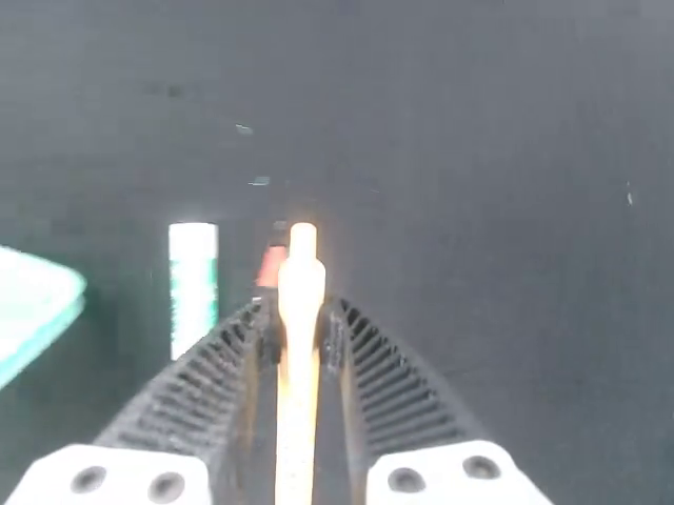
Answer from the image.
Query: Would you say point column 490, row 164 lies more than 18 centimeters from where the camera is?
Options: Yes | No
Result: Yes
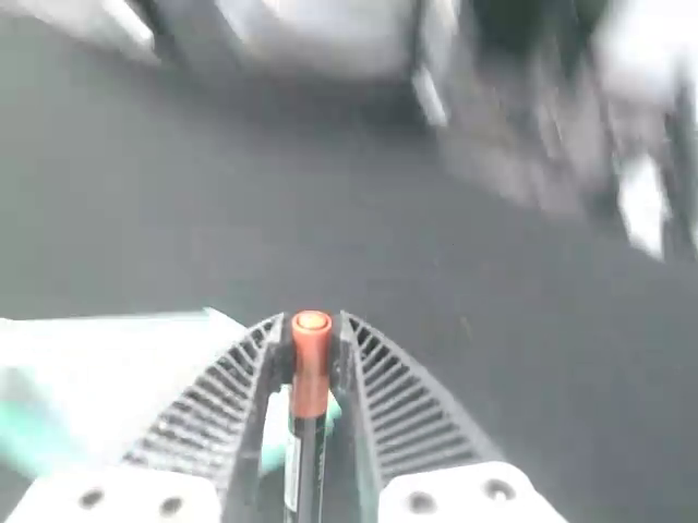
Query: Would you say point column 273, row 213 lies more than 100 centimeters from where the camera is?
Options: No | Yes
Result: No
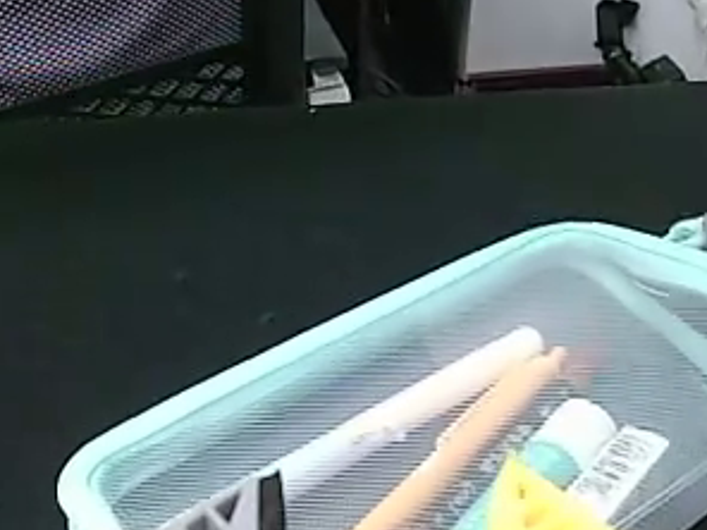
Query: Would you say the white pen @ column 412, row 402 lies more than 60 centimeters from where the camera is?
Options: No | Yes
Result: No
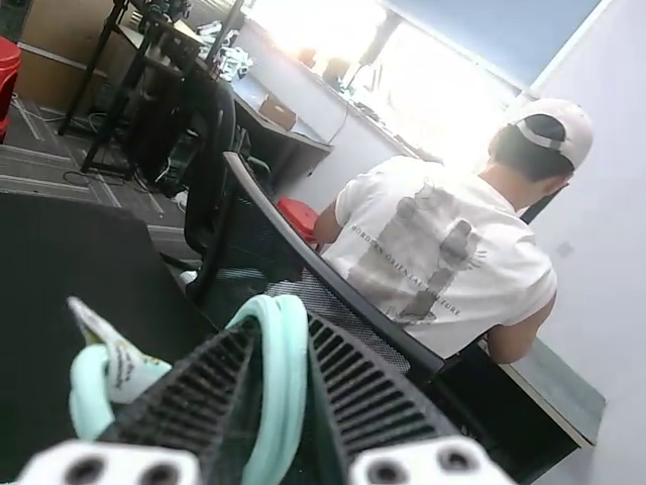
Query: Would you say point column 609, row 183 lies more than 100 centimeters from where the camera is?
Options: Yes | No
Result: Yes
